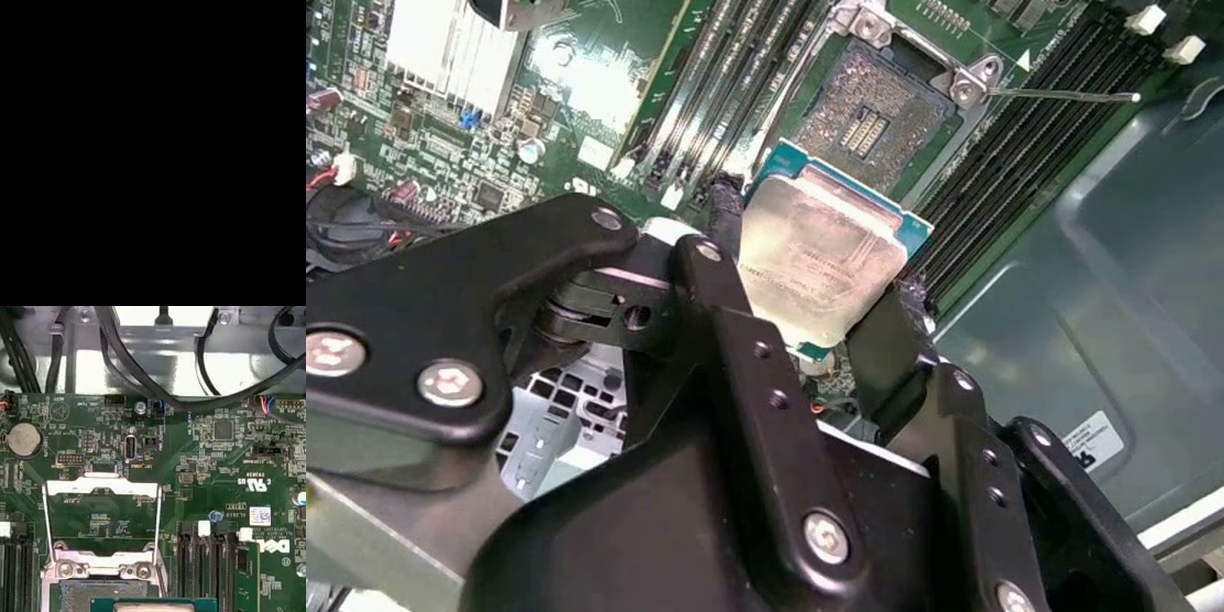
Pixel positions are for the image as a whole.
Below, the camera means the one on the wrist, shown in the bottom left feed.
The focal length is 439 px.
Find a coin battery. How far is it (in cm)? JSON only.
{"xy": [22, 436], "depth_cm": 26.6}
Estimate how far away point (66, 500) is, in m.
0.266
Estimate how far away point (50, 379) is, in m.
0.288
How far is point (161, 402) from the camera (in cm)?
26.6
